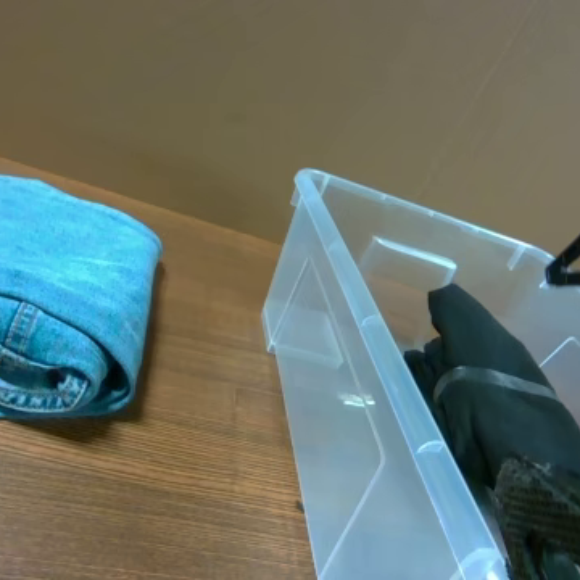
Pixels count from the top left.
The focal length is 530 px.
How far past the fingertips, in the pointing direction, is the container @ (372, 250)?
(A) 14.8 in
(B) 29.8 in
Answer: A
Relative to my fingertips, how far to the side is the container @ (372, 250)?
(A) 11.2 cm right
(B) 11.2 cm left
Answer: A
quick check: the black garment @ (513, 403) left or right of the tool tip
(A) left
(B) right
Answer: B
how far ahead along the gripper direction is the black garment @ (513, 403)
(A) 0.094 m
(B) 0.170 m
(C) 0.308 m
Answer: B
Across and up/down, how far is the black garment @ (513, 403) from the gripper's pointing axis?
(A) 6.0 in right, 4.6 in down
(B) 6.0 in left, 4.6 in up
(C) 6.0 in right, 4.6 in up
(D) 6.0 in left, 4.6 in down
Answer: A
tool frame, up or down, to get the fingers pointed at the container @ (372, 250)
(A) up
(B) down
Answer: B
